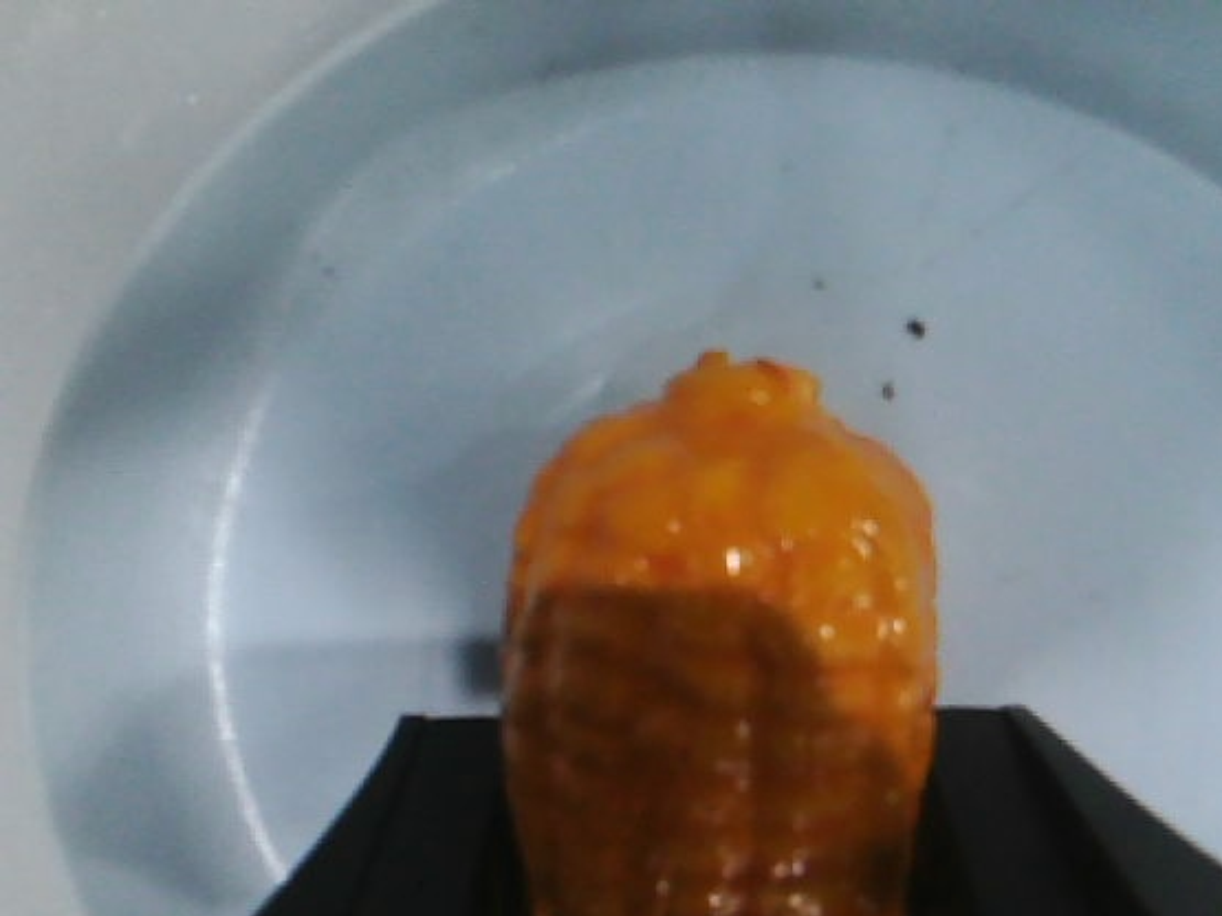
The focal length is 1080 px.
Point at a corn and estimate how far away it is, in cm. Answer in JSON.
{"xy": [721, 677], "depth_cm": 9.3}
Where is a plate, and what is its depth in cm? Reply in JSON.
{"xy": [1108, 296], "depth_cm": 12.5}
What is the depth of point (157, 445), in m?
0.13
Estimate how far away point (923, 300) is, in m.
0.12
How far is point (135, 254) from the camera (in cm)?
12.9
